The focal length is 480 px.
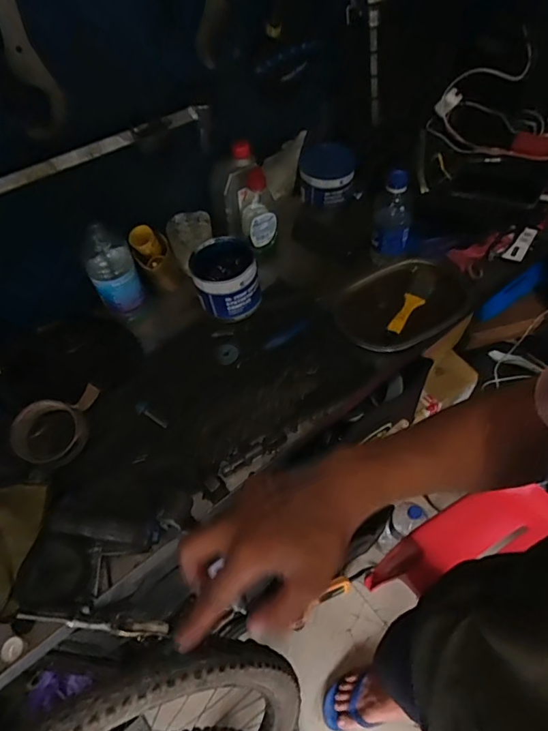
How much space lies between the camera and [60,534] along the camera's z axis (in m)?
0.556

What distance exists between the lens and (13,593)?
528 mm

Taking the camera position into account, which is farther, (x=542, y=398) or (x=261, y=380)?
(x=261, y=380)

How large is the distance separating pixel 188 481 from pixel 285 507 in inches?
11.54

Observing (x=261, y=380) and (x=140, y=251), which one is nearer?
(x=261, y=380)

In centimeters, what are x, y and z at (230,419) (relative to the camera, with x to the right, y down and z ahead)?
(-6.0, 7.3, 65.6)

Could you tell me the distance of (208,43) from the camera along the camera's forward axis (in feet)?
2.201

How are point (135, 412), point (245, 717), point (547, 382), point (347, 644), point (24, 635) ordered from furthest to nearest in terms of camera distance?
point (347, 644), point (245, 717), point (135, 412), point (24, 635), point (547, 382)

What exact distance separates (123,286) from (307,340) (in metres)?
0.291

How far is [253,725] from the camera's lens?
0.926m

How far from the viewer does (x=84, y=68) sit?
2.267 feet

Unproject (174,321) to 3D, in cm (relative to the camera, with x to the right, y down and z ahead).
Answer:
(-16.5, -7.3, 79.7)

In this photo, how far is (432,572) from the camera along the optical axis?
0.942m

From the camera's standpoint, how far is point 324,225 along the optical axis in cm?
91.7

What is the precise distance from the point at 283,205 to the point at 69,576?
0.690 m

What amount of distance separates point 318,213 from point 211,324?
32.9 cm

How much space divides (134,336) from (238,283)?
199mm

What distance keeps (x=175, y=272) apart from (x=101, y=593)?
0.498m

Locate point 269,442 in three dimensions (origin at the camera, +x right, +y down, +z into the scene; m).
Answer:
(-0.006, 0.103, 0.642)

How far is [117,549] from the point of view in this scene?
22.55 inches

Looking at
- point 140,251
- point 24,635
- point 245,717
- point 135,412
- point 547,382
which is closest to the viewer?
point 547,382

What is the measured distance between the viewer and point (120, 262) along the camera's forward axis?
0.739m

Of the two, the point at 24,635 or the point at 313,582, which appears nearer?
the point at 313,582
